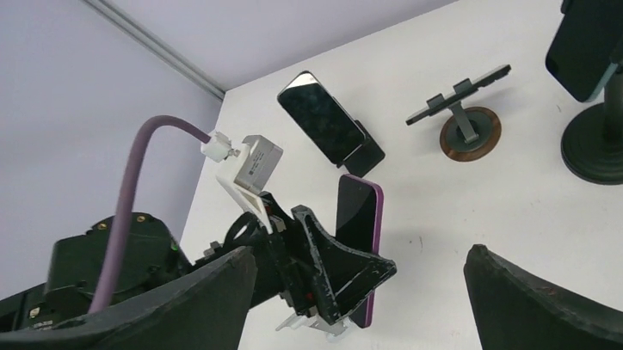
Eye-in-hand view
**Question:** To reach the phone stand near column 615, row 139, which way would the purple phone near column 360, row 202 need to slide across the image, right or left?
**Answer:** Right

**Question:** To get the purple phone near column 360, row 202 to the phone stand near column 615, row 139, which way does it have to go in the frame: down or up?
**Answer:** Up

